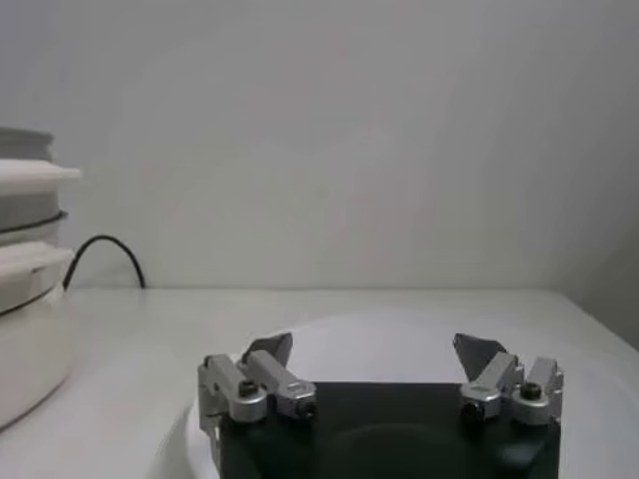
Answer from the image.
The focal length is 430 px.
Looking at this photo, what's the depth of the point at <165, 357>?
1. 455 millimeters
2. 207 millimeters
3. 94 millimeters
1
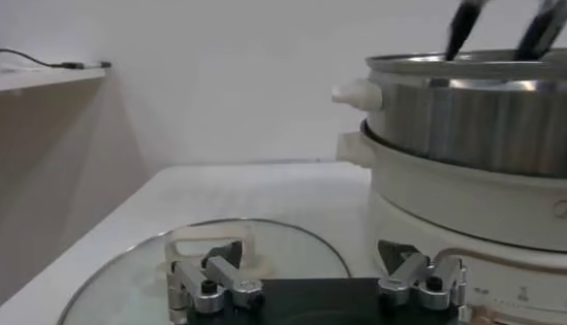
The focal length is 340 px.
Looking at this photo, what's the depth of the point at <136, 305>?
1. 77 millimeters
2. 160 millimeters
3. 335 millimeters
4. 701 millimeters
3
